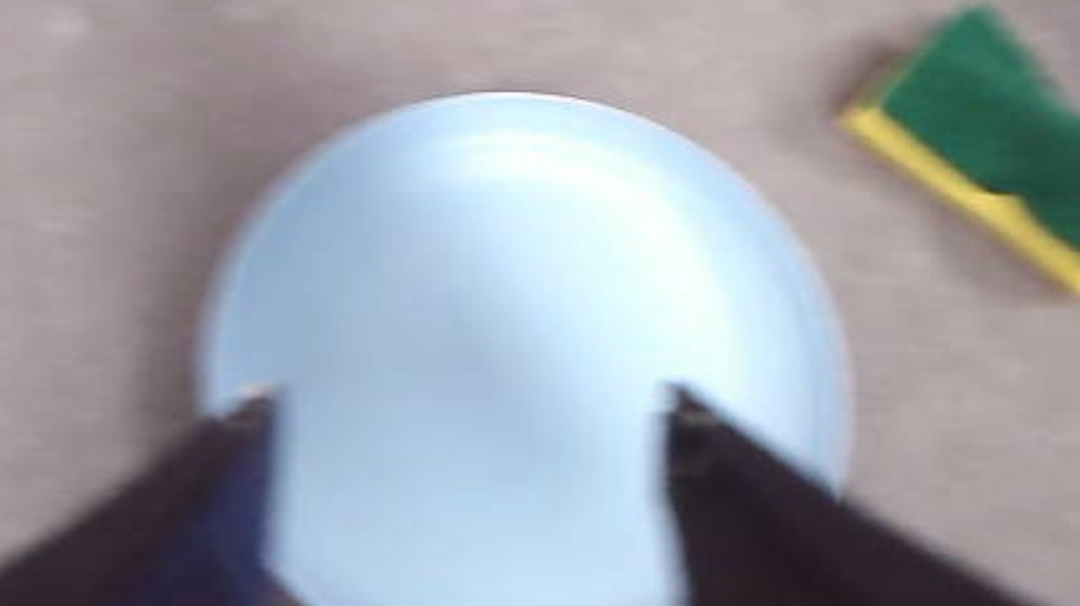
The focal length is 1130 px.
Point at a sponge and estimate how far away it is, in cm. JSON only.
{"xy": [1028, 145], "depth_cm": 40.0}
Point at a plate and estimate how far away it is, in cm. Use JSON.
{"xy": [512, 345], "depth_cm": 38.7}
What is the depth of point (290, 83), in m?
0.447
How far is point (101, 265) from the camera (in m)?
0.404
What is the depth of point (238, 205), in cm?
41.8
